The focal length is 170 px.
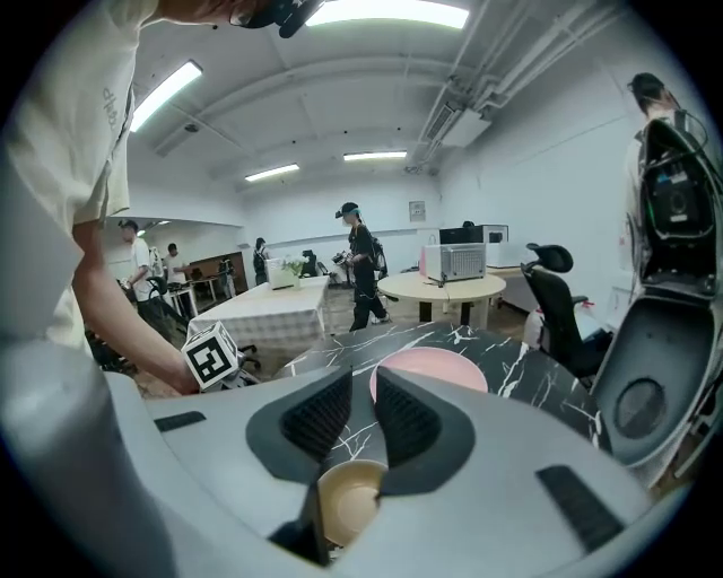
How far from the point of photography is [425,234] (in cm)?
444.3

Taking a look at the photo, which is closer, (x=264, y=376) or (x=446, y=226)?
(x=264, y=376)

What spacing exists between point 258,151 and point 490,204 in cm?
465.5

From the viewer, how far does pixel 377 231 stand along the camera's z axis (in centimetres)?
447.0

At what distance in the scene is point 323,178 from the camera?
407.4 cm

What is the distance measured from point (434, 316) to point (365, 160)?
3.88m

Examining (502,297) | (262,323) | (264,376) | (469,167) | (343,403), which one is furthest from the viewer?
(469,167)

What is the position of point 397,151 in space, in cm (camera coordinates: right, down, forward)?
(63.0, -251.1, 268.9)

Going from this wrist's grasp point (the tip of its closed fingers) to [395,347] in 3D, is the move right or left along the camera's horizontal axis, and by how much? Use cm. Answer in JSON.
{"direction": "right", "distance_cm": 11.2}

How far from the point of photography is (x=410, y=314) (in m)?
2.52

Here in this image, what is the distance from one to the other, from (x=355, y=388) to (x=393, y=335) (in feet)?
0.88

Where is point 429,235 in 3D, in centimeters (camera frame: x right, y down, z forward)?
(183.5, -139.5, 444.6)

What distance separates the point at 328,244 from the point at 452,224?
325.5 cm

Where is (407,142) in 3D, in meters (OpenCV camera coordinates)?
(0.954, -3.119, 3.022)

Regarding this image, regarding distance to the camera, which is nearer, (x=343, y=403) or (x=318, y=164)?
(x=343, y=403)

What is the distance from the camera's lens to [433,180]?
13.264 feet

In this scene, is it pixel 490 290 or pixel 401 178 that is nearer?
pixel 490 290

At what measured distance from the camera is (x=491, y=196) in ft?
7.29

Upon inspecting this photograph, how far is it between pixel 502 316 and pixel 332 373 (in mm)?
2707

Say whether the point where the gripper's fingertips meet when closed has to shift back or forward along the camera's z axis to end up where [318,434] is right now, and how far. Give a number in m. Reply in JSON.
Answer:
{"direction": "back", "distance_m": 0.042}

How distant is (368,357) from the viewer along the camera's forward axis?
0.49 m

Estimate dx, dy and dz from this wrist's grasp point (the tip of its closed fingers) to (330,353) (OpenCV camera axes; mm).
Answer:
(-99, 166, 416)

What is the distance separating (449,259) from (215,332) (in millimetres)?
1253

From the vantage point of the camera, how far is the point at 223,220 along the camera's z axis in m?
3.53

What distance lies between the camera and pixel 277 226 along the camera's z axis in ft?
14.46

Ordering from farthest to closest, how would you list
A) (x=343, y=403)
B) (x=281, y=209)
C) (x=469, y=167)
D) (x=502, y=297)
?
1. (x=281, y=209)
2. (x=469, y=167)
3. (x=502, y=297)
4. (x=343, y=403)

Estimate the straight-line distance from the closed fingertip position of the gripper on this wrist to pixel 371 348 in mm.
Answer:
455
